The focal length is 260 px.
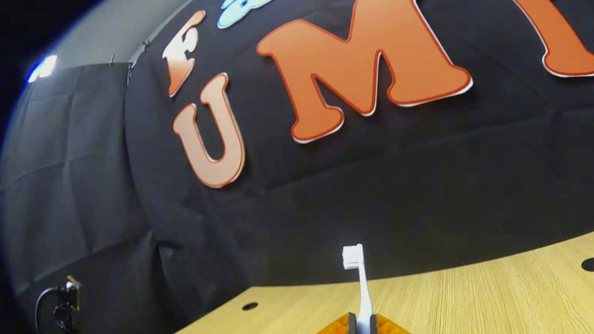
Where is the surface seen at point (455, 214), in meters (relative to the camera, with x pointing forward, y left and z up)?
(0.408, -0.298, -0.090)

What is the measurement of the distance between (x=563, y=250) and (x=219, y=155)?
84.6cm

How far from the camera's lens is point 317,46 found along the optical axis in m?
0.49

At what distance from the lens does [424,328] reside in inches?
10.22

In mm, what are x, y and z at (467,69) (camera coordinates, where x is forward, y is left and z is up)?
(358, -280, 223)

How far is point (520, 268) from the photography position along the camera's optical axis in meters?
0.28

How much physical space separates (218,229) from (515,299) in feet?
2.48

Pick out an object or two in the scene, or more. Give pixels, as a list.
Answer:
- toothbrush [361,288]

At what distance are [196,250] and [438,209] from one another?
68.0cm

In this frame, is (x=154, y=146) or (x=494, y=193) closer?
(x=494, y=193)

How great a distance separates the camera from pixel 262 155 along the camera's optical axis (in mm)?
608

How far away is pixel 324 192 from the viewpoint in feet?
1.77

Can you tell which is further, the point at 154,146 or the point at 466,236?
the point at 154,146

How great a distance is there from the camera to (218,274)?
695 millimetres

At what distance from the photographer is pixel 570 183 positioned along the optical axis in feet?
0.90

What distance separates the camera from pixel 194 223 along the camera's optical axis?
2.376 ft

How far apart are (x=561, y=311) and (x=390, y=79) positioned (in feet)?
1.67

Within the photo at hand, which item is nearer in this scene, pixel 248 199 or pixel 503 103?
pixel 503 103
